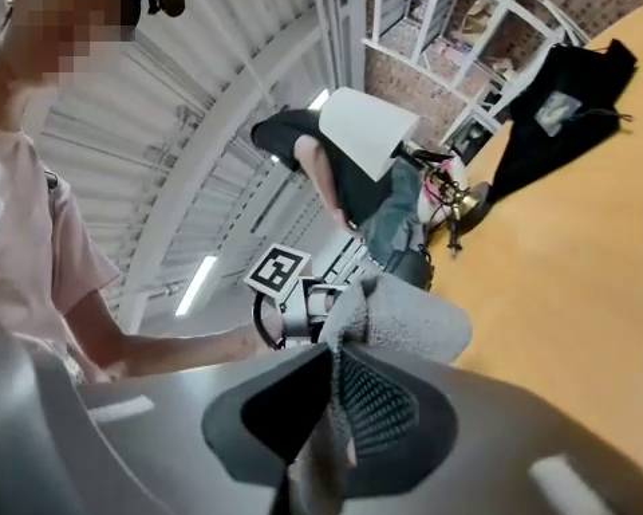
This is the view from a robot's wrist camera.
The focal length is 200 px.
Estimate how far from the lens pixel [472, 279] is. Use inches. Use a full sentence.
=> The camera is separated from pixel [472, 279] by 9.7 inches.
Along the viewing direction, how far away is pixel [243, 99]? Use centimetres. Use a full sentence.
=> Pixel [243, 99] appears at a camera distance of 171.3 centimetres.
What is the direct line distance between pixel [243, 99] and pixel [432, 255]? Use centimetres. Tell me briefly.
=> Straight-line distance, pixel [243, 99] to pixel [432, 255]: 236.0 centimetres.
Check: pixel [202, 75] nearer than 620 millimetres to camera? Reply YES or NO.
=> NO
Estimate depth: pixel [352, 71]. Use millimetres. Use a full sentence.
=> The estimated depth of pixel [352, 71] from the camera is 2611 millimetres.
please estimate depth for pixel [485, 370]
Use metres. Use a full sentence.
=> The camera is separated from pixel [485, 370] by 0.139 metres.
